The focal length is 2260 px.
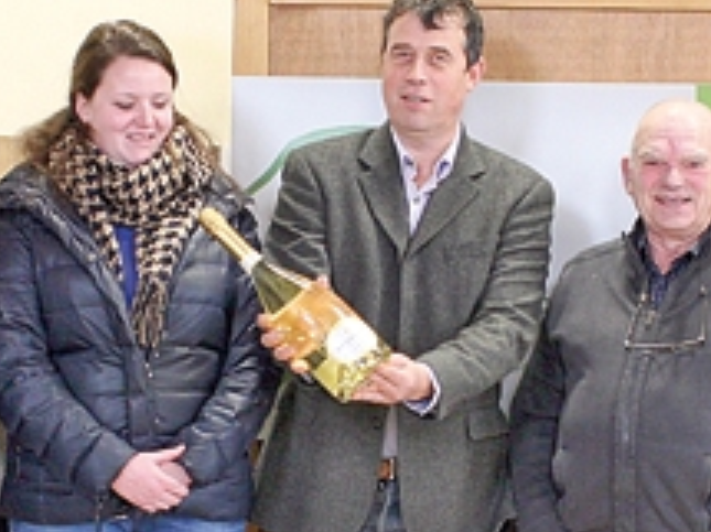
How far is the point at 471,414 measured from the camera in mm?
3515

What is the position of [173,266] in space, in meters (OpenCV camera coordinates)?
(-0.27, 0.00, 3.39)

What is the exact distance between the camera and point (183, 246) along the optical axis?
341cm

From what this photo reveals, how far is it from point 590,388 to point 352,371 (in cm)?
37

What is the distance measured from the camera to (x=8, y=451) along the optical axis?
3.57 m

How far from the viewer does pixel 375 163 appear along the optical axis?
3.58m

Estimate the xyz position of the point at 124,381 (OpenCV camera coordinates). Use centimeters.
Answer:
(-35, 17, 338)

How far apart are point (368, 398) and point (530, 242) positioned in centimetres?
41

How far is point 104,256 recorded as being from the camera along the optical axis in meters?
3.39

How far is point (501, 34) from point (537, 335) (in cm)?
68

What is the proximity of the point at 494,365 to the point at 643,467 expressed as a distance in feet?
0.90

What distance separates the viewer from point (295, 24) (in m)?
4.02

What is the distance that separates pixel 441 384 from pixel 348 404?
204 millimetres

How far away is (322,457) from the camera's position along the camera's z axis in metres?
3.50

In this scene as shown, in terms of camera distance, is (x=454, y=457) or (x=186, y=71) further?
(x=186, y=71)

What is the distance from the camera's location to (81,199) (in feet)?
11.2

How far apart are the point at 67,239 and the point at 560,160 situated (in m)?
0.93

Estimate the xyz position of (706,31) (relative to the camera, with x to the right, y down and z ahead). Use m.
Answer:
(0.61, -0.41, 3.91)

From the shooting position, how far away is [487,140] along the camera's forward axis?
153 inches

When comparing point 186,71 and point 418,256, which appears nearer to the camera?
point 418,256
